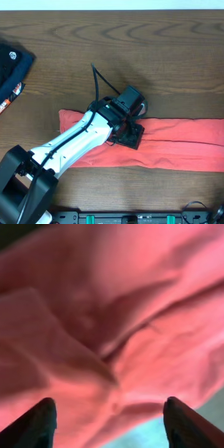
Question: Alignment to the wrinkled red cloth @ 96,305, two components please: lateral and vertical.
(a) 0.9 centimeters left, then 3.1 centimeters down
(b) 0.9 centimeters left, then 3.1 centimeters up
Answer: (b)

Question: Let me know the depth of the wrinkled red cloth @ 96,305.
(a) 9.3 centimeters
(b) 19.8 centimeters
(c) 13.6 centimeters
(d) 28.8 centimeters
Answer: (c)

